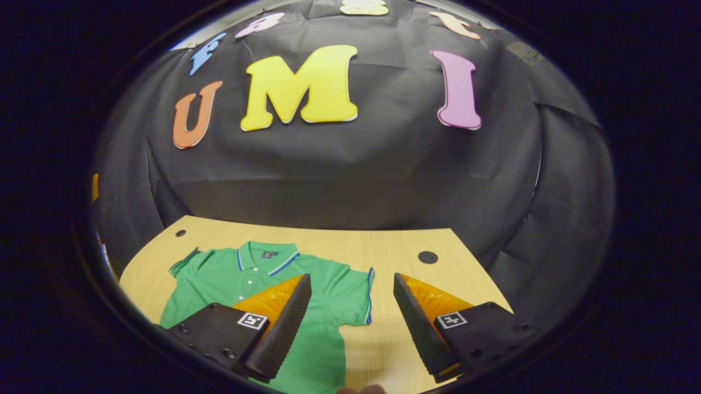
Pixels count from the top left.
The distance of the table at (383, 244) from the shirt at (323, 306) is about 26.7 cm.
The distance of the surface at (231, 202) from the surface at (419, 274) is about 62.8 cm.
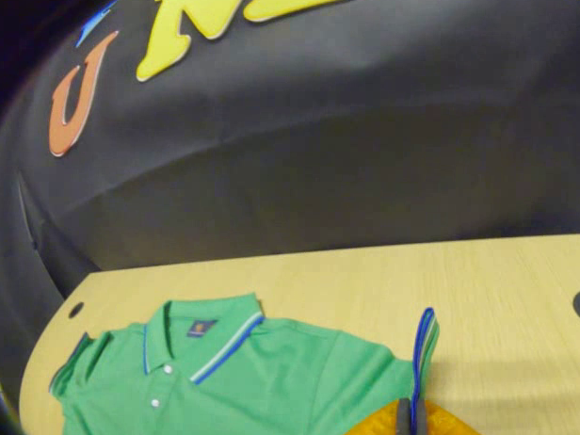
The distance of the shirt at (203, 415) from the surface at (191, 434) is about 2.5 cm.
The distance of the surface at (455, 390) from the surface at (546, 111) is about 31.8 cm.
